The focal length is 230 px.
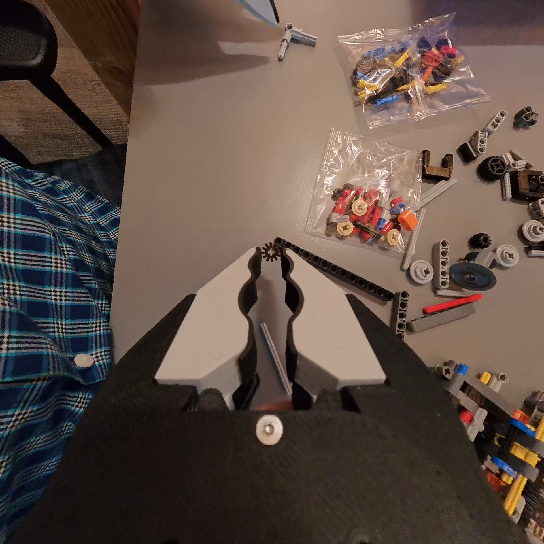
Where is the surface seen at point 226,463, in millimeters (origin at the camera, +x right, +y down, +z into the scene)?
(-9, 37, 45)

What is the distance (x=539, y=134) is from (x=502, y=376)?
219mm

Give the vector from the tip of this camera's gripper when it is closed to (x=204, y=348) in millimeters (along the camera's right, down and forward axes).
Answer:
(-22, 39, -81)

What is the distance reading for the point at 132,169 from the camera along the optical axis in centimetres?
19.3

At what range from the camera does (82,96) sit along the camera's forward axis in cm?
104.4

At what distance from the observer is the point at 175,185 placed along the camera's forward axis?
19.2 cm

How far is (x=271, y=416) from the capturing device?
0.171 feet

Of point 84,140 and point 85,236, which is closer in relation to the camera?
point 85,236

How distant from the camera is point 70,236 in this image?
0.177 metres

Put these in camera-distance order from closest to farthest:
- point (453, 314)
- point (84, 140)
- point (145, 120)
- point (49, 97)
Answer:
1. point (453, 314)
2. point (145, 120)
3. point (49, 97)
4. point (84, 140)

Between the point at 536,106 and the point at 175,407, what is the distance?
36.2 centimetres

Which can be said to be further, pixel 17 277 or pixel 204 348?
pixel 17 277

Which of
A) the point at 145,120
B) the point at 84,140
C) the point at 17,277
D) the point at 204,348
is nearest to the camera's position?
the point at 204,348

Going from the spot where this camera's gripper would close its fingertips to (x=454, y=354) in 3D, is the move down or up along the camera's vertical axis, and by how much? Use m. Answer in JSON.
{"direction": "down", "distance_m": 0.080}

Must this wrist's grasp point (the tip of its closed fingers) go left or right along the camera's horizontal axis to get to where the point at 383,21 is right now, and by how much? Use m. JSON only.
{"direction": "right", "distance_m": 0.107}

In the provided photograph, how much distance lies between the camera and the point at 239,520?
0.038 m

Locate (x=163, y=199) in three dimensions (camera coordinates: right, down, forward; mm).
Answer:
(-91, -60, 191)

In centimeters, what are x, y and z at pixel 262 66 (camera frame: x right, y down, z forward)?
(-0.8, -18.9, 21.0)

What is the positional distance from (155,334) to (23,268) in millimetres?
122

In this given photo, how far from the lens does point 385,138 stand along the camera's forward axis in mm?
204

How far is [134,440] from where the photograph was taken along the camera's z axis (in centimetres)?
4.8

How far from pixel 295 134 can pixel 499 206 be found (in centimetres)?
18.8

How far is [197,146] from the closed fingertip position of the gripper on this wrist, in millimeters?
123

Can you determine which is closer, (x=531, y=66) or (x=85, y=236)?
(x=85, y=236)

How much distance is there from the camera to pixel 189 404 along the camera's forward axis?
0.058 metres

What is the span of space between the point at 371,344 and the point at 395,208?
151 millimetres

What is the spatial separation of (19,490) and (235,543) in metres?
0.170
